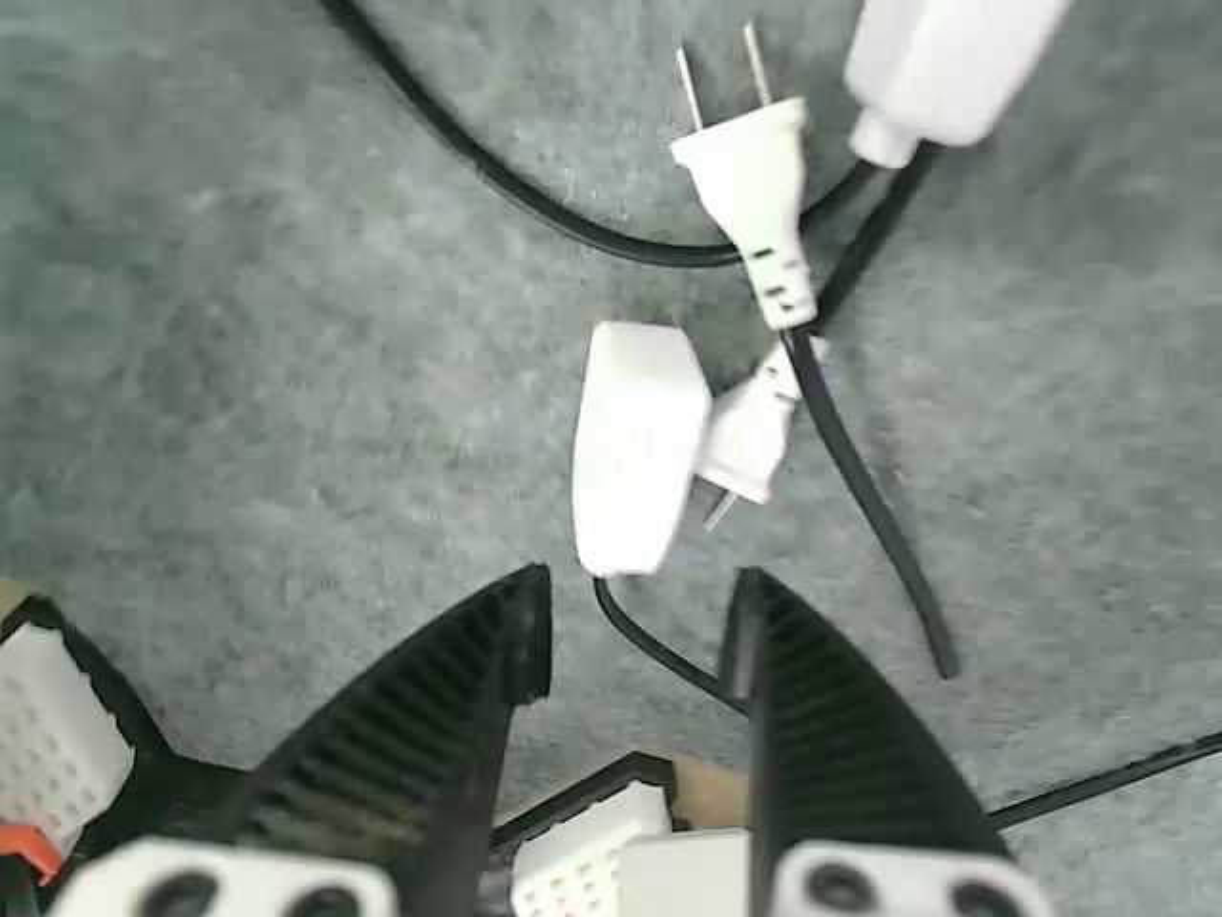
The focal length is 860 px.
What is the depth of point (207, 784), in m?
0.261
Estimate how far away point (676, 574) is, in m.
0.223
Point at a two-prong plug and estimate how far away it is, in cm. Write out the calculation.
Position in the image: (736, 153)
Opposite edges: (693, 180), (804, 174)
Size in the image = sqrt((804 - 693)^2 + (180 - 174)^2) = 111 px
Real size ≈ 2.0 cm
Depth = focal length * real size / size in the image = 860 * 2.0 / 111 = 15.5 cm
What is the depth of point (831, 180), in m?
0.171
